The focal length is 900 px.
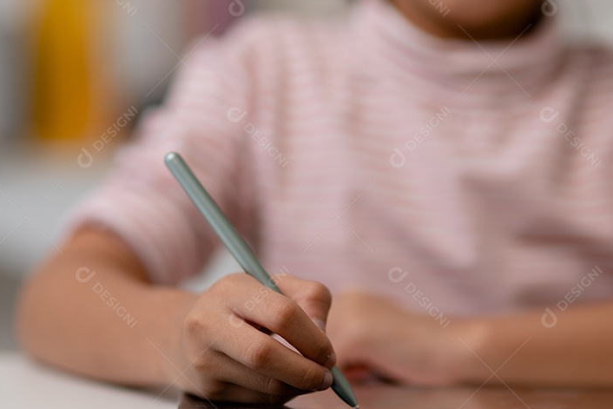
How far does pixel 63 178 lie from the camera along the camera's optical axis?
1407 millimetres

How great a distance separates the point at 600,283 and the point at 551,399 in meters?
0.37

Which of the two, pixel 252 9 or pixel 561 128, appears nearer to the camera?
pixel 561 128

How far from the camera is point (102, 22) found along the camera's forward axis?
1.45m

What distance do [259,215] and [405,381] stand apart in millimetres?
351

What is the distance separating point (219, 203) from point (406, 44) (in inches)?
9.5

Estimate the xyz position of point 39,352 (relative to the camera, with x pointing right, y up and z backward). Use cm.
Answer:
(-19, -10, -64)

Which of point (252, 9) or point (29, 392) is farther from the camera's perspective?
point (252, 9)

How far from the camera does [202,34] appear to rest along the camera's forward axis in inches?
58.0

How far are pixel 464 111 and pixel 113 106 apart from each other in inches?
30.0

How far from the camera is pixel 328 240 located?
2.72 ft

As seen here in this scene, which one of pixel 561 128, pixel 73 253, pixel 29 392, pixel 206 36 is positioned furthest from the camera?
pixel 206 36

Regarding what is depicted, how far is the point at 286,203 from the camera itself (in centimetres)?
84

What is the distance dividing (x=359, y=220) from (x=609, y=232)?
9.0 inches

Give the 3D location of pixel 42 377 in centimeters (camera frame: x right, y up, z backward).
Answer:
(-17, -11, -59)

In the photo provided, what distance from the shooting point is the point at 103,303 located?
24.8 inches

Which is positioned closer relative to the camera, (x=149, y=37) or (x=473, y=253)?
(x=473, y=253)

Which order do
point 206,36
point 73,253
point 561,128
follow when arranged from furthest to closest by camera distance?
point 206,36 > point 561,128 > point 73,253

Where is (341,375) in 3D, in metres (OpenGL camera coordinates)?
(0.02, -0.09, -0.46)

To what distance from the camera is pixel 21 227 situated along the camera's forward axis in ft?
4.73

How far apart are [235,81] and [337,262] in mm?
210

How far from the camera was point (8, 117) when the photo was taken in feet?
4.86

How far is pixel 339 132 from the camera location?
2.79 ft
